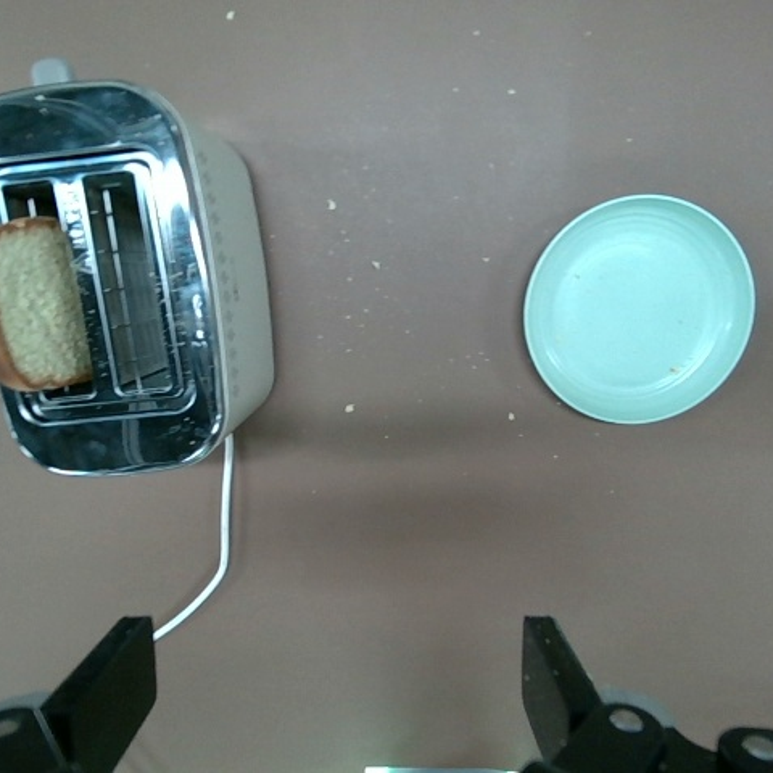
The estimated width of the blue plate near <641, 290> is 20 centimeters.
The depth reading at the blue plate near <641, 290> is 55 centimeters.
